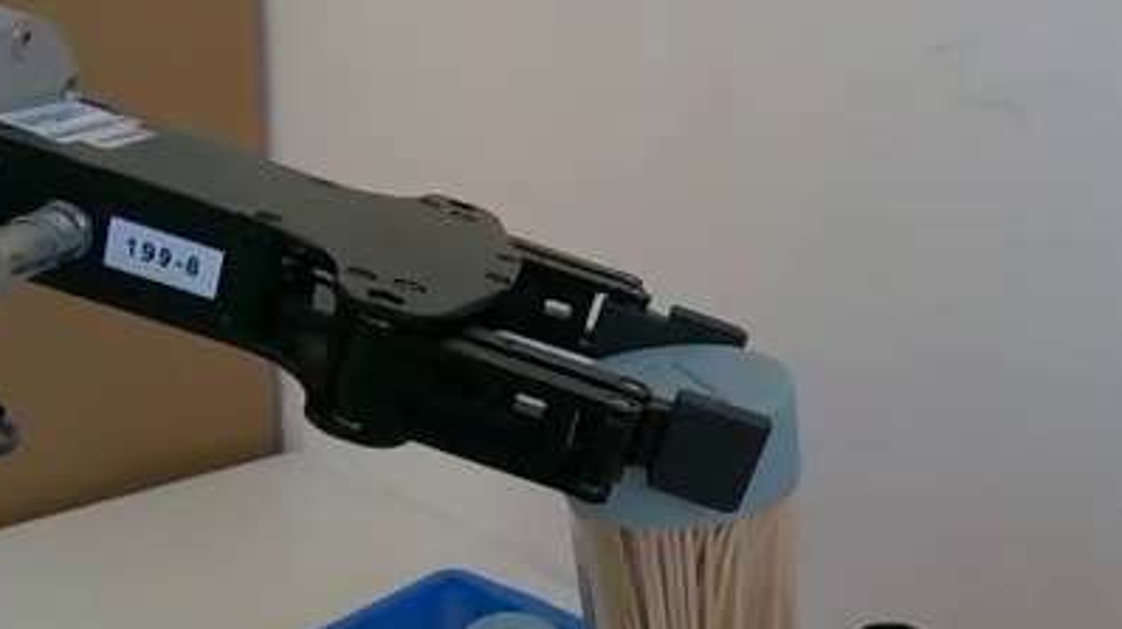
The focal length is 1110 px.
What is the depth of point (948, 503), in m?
0.57
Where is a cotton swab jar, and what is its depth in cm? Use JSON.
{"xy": [689, 590], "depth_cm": 21.8}
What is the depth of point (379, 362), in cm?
18.1
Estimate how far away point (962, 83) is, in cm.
51.3
